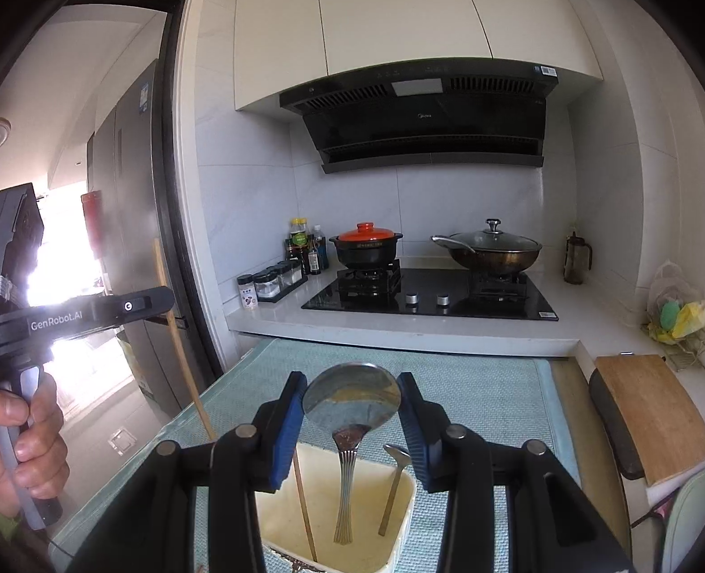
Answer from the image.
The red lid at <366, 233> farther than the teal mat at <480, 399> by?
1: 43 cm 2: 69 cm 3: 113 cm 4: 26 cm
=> 1: 43 cm
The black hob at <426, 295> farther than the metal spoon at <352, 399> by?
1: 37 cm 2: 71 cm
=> 2: 71 cm
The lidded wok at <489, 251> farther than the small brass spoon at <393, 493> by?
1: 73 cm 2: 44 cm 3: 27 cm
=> 2: 44 cm
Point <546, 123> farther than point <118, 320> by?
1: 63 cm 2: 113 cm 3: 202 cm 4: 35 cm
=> 1: 63 cm
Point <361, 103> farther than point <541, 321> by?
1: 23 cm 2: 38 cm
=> 1: 23 cm
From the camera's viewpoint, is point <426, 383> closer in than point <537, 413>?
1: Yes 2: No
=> 2: No
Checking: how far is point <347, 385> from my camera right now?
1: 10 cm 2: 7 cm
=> 1: 10 cm
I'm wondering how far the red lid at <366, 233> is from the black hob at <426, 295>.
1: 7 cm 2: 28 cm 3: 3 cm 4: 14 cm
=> 2: 28 cm
